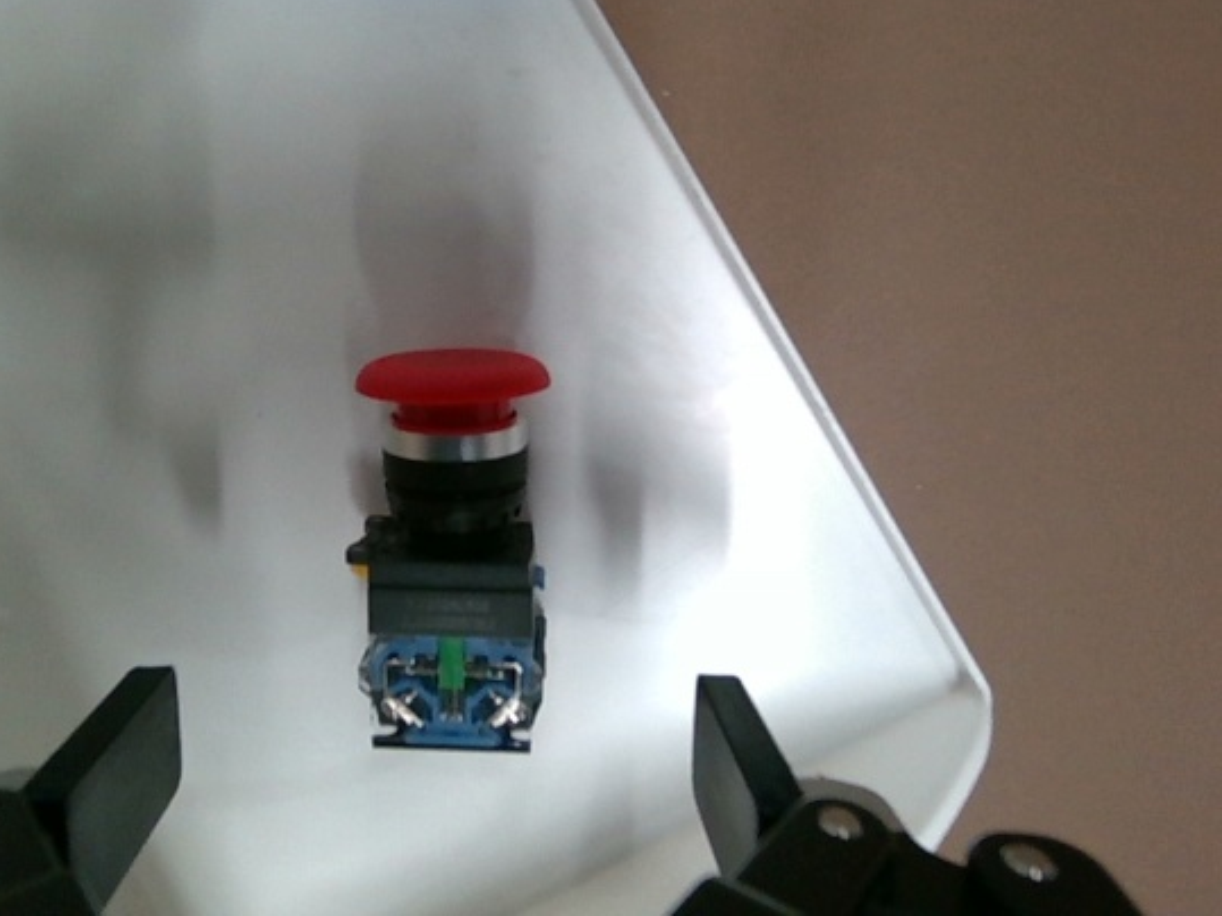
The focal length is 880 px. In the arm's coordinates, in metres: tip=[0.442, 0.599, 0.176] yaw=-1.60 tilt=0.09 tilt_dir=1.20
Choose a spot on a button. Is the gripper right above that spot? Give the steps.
Button: pixel (452, 554)
Spot straight below the gripper: (452, 671)
Gap right in the picture ≈ 0.000 m
Gap up in the picture ≈ 0.023 m
Picture right, in the arm's axes = (cos(yaw), sin(yaw)) = (cos(-1.60), sin(-1.60)) = (-0.029, -1.000)
Picture up, in the arm's axes = (-sin(yaw), cos(yaw)) = (1.000, -0.029)
Move = gap right * picture right + gap up * picture up = 0.000 * (-0.029, -1.000) + 0.023 * (1.000, -0.029) = (0.023, -0.001) m
Target = tip + move = (0.442, 0.599) + (0.023, -0.001) = (0.465, 0.598) m
Distance to move = sqrt(0.023^2 + (-0.001)^2) = 0.023 m
Lined up (within 0.02 m)? 0.023 >= 0.02, so no
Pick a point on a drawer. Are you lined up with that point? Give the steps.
Drawer: pixel (44, 282)
Spot straight below the gripper: (452, 671)
Gap right in the picture ≈ -0.099 m
Gap up in the picture ≈ 0.078 m
Picture right, in the arm's axes = (cos(yaw), sin(yaw)) = (cos(-1.60), sin(-1.60)) = (-0.029, -1.000)
Picture up, in the arm's axes = (-sin(yaw), cos(yaw)) = (1.000, -0.029)
Move = gap right * picture right + gap up * picture up = -0.099 * (-0.029, -1.000) + 0.078 * (1.000, -0.029) = (0.081, 0.097) m
Target = tip + move = (0.442, 0.599) + (0.081, 0.097) = (0.523, 0.696) m
Distance to move = sqrt(0.081^2 + 0.097^2) = 0.126 m
Lined up (within 0.02 m)? 0.126 >= 0.02, so no
